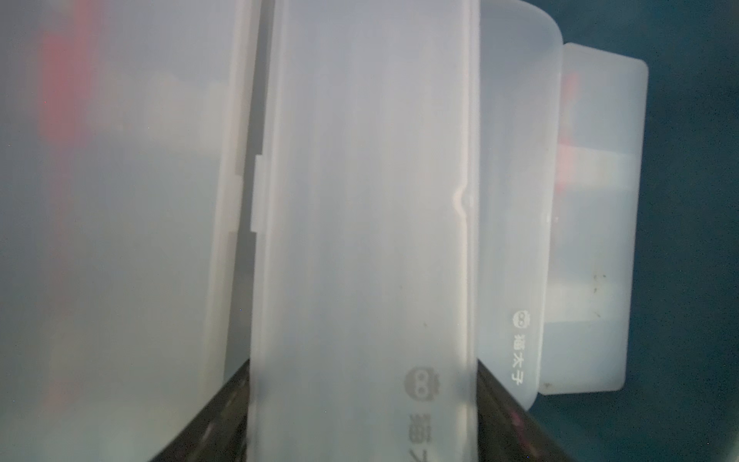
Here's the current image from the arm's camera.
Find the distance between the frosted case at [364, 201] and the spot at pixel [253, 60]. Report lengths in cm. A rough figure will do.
6 cm
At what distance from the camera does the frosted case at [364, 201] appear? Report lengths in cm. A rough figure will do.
8 cm
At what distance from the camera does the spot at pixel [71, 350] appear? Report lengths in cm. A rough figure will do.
8 cm
